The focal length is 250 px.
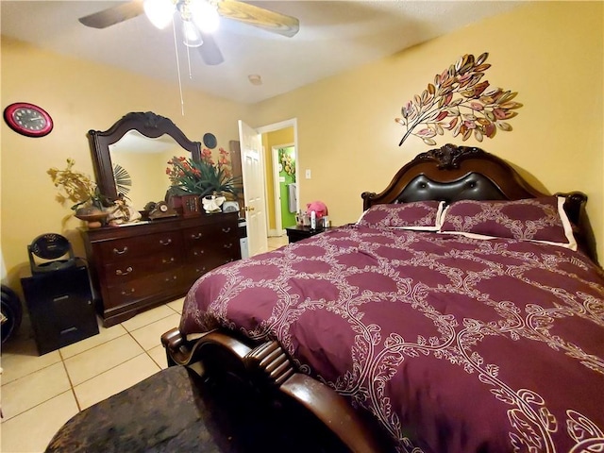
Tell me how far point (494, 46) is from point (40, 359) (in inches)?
159

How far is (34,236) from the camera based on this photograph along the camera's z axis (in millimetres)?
2119

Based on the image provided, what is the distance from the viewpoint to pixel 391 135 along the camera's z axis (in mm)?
2545

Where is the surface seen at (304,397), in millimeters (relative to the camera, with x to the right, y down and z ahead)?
(6, 439, 648)

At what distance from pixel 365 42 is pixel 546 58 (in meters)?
1.32

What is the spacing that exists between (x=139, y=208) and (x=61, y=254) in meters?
0.84

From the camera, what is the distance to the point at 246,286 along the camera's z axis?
1078 millimetres

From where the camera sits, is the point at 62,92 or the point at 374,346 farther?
the point at 62,92

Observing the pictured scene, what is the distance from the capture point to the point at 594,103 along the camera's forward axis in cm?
166

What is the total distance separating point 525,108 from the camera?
1.89 metres

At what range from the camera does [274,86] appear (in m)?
3.08

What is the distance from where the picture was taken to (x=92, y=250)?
6.81ft

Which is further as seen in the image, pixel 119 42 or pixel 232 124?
pixel 232 124

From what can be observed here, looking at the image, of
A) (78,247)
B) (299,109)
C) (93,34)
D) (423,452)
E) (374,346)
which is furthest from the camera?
(299,109)

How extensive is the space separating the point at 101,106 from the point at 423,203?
10.2ft

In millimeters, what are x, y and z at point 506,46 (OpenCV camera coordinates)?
(1542, -1357, 1911)

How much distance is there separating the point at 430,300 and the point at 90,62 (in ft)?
10.9

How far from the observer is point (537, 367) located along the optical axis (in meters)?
0.55

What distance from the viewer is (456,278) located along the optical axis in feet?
3.41

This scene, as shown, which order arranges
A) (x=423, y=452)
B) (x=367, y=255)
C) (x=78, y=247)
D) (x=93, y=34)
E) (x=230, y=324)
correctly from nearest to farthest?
(x=423, y=452) < (x=230, y=324) < (x=367, y=255) < (x=93, y=34) < (x=78, y=247)

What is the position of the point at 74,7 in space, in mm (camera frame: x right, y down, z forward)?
(-1501, -1445, 1668)

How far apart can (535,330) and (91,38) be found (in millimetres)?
3169

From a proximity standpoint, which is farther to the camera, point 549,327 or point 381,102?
point 381,102
